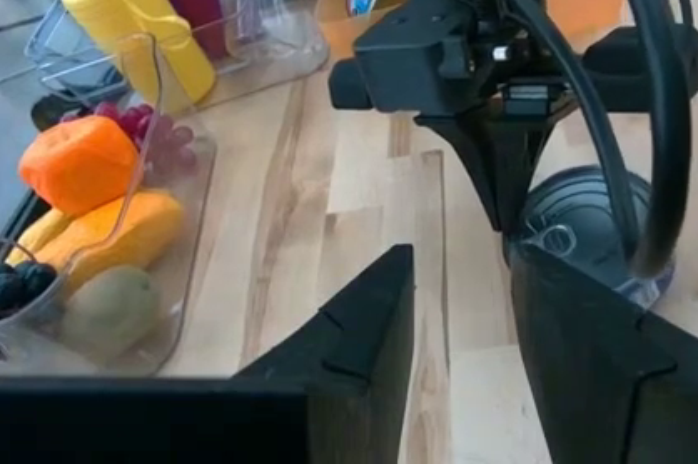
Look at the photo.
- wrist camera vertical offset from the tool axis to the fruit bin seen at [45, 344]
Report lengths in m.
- down 0.138 m
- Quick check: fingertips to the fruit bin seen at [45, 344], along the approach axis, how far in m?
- 0.149 m
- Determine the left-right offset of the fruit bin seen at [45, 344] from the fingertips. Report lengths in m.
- left 0.216 m
